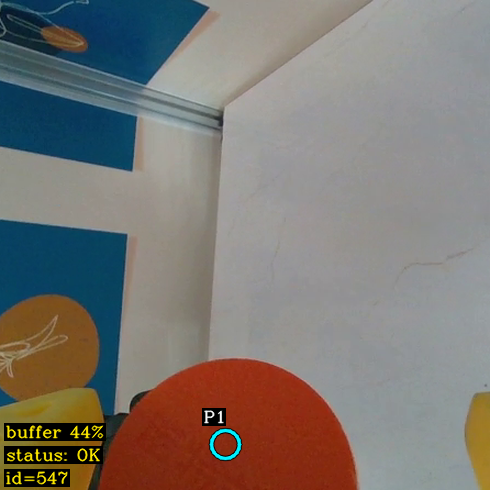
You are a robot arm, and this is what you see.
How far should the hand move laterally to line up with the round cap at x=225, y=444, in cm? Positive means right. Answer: -1.2
